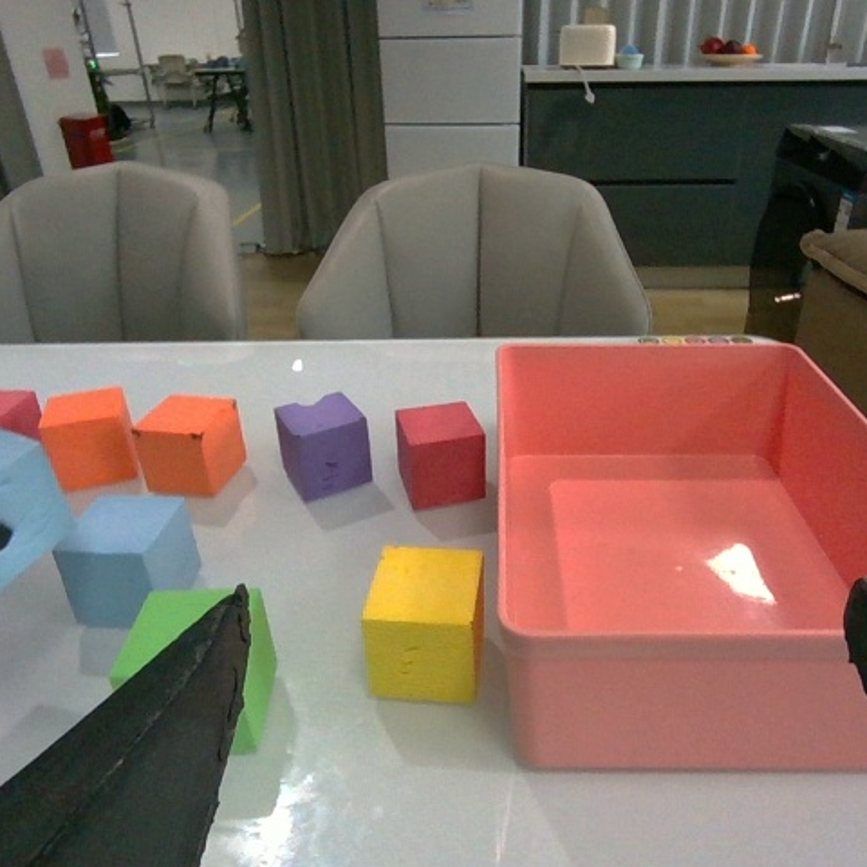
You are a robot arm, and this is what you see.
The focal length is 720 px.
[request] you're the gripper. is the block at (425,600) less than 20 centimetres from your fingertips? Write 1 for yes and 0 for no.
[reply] 0
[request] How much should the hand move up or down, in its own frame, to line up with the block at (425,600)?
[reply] down: 19.8 centimetres
